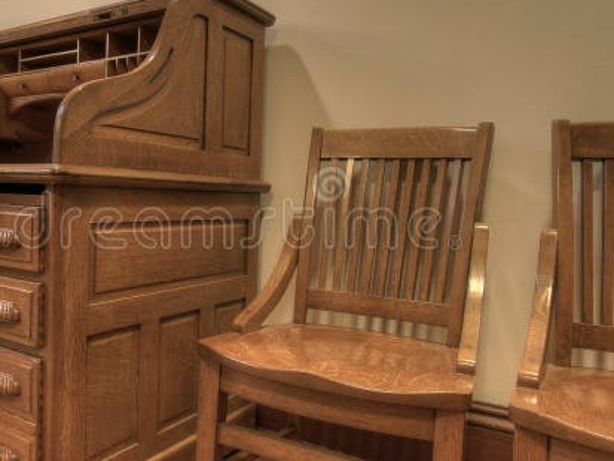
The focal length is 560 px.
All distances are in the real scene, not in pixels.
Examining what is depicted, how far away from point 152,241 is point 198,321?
0.31 metres

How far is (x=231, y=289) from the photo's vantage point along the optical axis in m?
1.71

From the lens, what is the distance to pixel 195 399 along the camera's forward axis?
1.58 meters

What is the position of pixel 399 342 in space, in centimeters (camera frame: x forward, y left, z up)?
(140, -21, -27)

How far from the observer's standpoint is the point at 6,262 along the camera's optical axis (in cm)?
118

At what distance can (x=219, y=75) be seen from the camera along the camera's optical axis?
1.59m

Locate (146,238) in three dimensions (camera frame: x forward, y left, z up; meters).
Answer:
(1.35, 0.40, -0.02)

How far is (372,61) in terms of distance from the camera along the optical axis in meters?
1.68

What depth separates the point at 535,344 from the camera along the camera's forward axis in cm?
113

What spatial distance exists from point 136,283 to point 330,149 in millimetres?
654

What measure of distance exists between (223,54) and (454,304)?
933 mm

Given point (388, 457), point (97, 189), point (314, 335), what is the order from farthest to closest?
1. point (388, 457)
2. point (314, 335)
3. point (97, 189)

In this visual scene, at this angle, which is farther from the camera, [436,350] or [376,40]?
[376,40]

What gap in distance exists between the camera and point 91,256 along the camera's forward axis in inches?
47.3

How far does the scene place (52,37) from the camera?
179 centimetres

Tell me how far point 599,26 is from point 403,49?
1.55 feet

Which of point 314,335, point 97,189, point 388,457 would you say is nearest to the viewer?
point 97,189

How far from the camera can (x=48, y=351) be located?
115cm

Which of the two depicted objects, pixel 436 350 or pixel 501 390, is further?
pixel 501 390

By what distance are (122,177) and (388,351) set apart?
72 cm

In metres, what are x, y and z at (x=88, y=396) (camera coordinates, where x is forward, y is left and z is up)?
(1.23, 0.50, -0.37)

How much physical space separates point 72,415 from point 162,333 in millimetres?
315

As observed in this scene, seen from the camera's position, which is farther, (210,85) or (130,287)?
(210,85)
